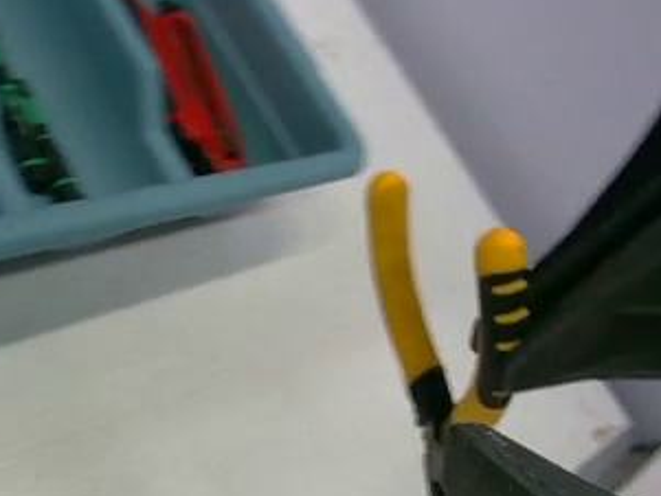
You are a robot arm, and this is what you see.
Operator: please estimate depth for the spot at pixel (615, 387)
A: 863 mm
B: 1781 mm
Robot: A: 863 mm
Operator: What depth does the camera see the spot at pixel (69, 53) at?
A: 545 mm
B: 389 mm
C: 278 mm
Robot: A: 545 mm
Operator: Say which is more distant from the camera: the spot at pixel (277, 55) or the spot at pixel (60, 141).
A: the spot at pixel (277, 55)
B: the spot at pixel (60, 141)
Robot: A: the spot at pixel (277, 55)
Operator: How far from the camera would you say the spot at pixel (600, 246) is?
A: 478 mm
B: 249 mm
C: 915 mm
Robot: B: 249 mm
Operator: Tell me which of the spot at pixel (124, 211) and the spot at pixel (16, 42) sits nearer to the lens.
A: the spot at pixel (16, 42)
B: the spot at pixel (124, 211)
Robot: B: the spot at pixel (124, 211)
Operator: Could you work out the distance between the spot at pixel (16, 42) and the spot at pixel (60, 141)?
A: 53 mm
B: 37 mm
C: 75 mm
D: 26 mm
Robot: C: 75 mm
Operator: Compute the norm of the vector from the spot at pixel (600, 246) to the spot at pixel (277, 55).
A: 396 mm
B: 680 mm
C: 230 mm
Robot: A: 396 mm
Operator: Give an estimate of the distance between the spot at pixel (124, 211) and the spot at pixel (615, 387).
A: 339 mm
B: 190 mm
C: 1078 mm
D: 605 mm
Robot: D: 605 mm
